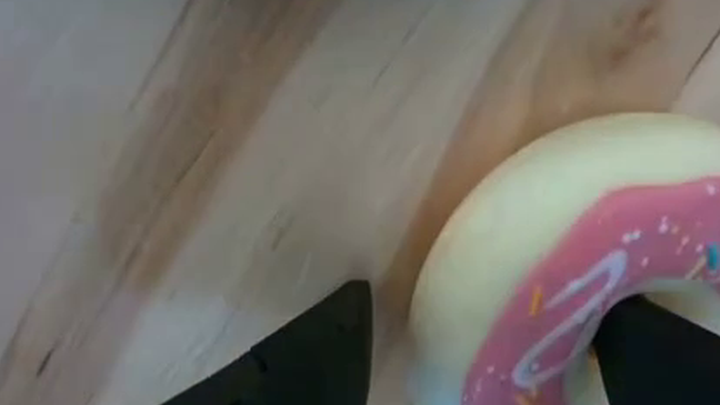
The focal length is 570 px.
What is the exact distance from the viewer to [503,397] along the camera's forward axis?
3.45 inches

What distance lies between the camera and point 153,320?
100mm

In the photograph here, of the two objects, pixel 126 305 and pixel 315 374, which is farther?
pixel 126 305

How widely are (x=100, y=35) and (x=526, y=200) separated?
6.6 centimetres

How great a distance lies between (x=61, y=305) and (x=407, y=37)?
0.070 meters

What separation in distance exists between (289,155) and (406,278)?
32 mm

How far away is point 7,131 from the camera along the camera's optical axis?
8.5cm

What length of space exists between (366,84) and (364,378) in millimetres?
51

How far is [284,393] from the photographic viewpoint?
0.214ft

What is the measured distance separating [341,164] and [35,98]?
44 mm

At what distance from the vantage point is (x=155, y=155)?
0.295 feet

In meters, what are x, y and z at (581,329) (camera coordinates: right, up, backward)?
(0.035, -0.020, -0.085)

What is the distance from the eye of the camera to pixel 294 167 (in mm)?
95

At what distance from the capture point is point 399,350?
0.368 feet

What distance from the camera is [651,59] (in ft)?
0.324

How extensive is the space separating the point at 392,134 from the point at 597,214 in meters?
0.036

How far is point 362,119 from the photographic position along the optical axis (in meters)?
0.094

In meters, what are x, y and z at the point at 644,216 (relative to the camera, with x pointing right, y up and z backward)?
(0.043, -0.002, -0.080)

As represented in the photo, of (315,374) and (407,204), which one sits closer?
(315,374)

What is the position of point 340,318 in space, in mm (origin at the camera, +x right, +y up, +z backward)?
(-3, -18, -88)
